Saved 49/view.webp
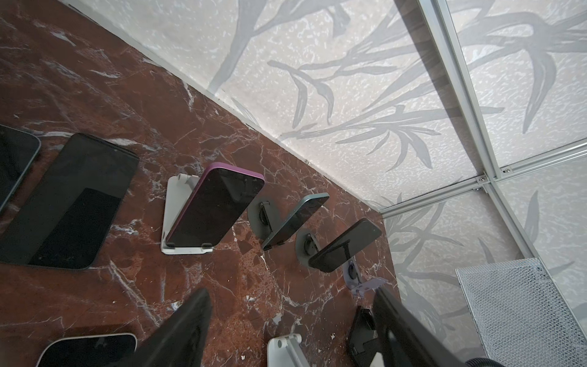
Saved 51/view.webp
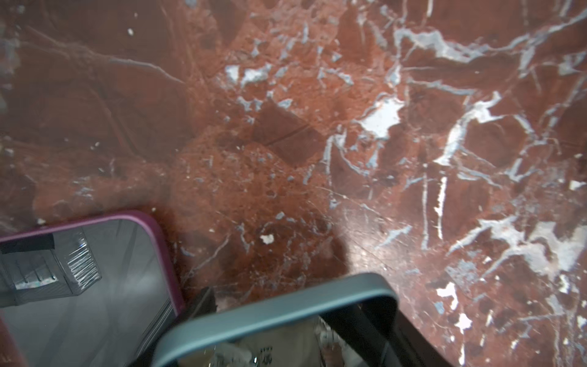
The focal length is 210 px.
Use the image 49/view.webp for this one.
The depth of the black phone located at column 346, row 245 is 40 cm.
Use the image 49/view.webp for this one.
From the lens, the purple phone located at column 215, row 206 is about 25 cm away.
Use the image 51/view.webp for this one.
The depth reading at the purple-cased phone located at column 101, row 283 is 9 cm.
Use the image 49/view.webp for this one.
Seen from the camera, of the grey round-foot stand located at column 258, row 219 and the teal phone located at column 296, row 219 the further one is the grey round-foot stand.
